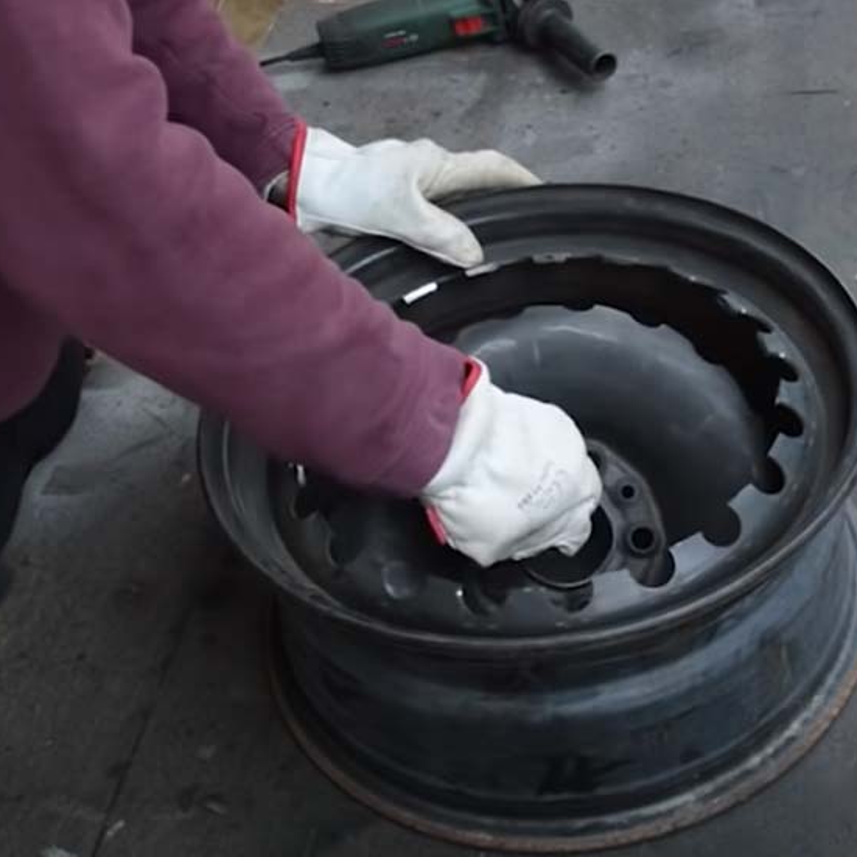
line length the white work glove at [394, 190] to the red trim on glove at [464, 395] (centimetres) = 28
